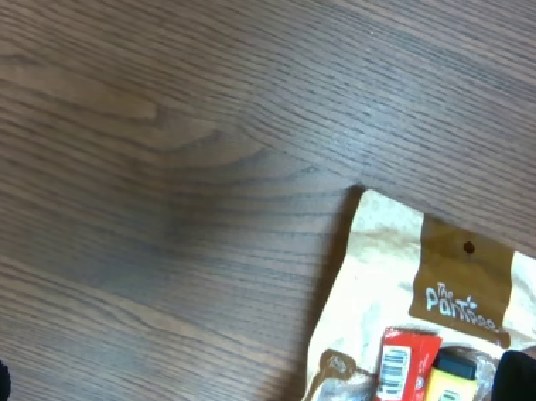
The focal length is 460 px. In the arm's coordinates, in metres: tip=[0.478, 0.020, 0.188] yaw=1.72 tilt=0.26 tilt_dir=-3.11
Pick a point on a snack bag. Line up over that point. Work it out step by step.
Snack bag: at (434, 281)
Spot straight below the gripper: (230, 208)
Error right in the image ≈ 0.117 m
Error up in the image ≈ -0.037 m
Image right, in the arm's axes = (cos(yaw), sin(yaw)) = (cos(1.72), sin(1.72)) = (-0.149, 0.989)
Image up, in the arm's axes = (-sin(yaw), cos(yaw)) = (-0.989, -0.149)
Move = error right · image right + error up · image up = 0.117 · (-0.149, 0.989) + (-0.037) · (-0.989, -0.149) = (0.019, 0.121) m
New position = tip + move = (0.478, 0.020) + (0.019, 0.121) = (0.497, 0.141) m
Distance to move = √(0.019² + 0.121²) = 0.122 m
Already lined up (within 0.02 m)? 0.122 ≥ 0.02, so no
